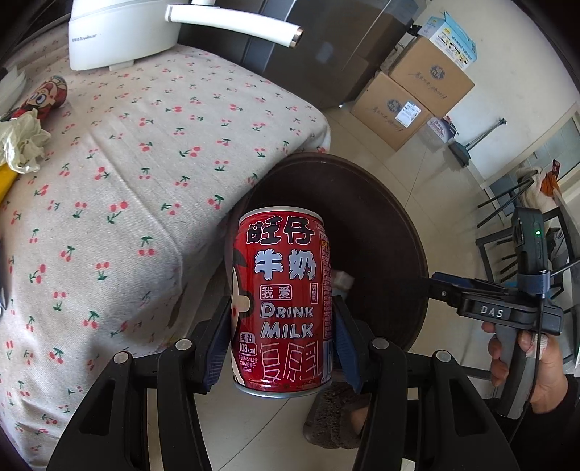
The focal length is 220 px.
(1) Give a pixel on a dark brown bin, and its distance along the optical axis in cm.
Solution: (398, 217), 28.8 centimetres
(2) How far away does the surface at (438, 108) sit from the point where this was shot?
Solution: 71.2 centimetres
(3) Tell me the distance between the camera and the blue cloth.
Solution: Can't see any blue cloth
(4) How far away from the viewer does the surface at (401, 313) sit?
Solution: 25.8 centimetres
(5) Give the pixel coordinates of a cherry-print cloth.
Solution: (127, 163)
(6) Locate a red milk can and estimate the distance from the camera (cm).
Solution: (285, 300), 8.8 centimetres
